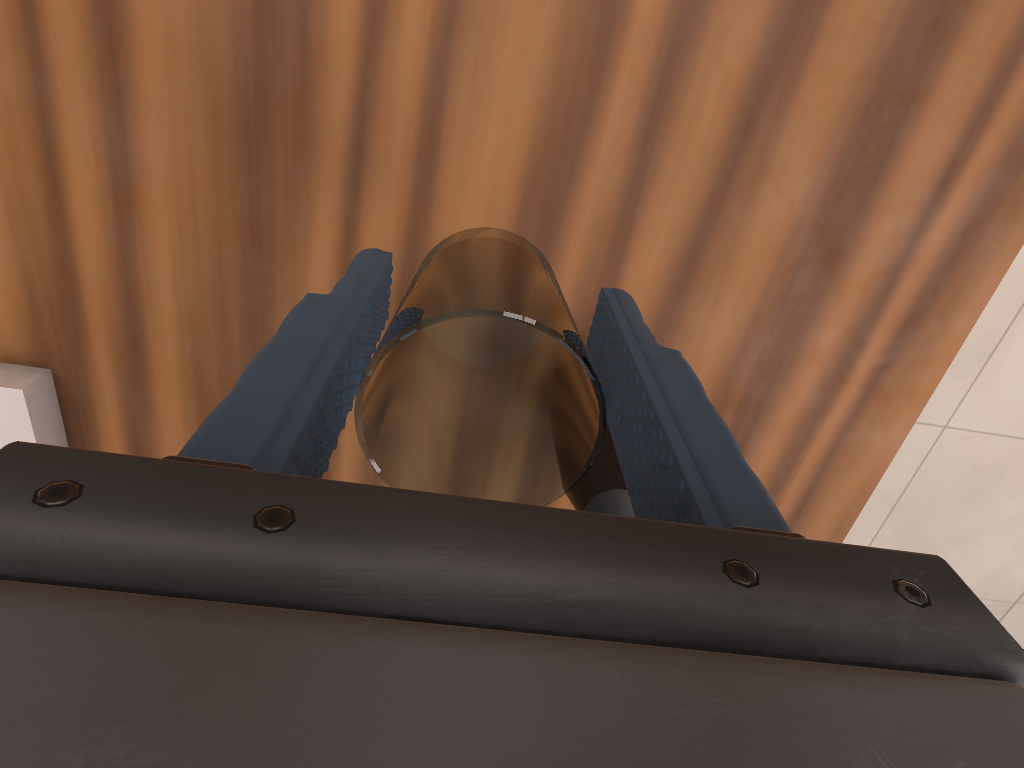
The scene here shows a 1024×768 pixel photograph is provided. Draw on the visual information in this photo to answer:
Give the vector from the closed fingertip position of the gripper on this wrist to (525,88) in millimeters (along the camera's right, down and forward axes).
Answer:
(13, -114, 82)

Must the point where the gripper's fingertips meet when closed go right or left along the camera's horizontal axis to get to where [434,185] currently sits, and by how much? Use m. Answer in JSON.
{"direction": "left", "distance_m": 0.034}

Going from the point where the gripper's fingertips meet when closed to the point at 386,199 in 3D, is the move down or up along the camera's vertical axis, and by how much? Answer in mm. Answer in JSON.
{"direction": "up", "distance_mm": 68}

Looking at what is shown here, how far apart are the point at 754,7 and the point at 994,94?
0.131m

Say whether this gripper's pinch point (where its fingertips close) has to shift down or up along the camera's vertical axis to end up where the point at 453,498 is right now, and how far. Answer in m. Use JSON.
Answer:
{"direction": "down", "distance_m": 0.044}

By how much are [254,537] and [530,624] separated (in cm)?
3.3

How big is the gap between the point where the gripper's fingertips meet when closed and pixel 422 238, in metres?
0.134

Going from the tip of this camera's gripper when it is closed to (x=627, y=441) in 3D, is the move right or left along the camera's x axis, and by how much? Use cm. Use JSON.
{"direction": "right", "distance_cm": 3.5}

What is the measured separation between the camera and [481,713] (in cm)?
5.4

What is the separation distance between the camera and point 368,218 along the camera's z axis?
317 mm

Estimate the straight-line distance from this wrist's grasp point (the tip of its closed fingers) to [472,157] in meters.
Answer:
0.131

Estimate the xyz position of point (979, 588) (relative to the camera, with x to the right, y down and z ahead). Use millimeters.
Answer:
(1250, 547, 1592)

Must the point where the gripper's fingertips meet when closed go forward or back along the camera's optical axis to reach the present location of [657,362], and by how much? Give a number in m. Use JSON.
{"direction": "back", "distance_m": 0.052}

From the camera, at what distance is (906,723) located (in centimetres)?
6.1

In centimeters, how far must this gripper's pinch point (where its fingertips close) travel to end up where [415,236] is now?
13.5

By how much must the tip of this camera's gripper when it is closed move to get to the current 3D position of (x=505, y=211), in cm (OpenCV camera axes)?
(0.3, -6.3, 11.0)

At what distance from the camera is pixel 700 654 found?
6.5 centimetres

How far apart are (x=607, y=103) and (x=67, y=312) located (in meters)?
0.319

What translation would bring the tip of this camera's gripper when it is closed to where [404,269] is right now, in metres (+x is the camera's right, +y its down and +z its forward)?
(-0.053, -0.035, 0.125)

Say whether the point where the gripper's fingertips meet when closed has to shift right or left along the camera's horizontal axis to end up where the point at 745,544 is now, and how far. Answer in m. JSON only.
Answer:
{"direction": "right", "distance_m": 0.038}
